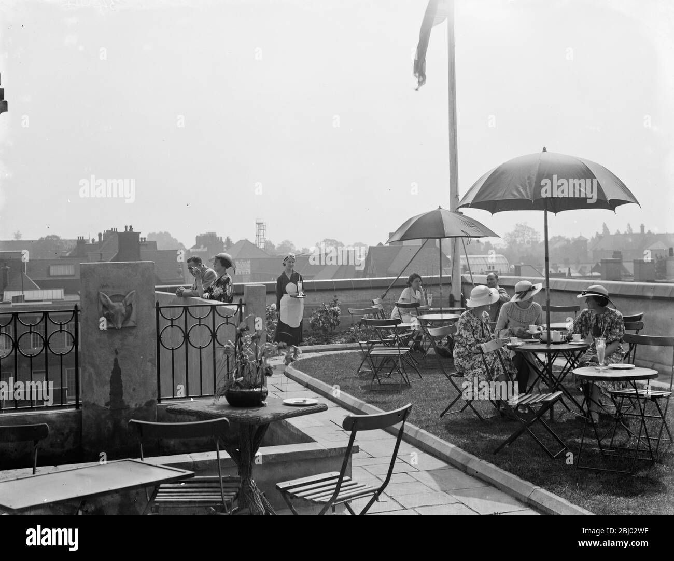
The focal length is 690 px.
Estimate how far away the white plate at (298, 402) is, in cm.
484.8
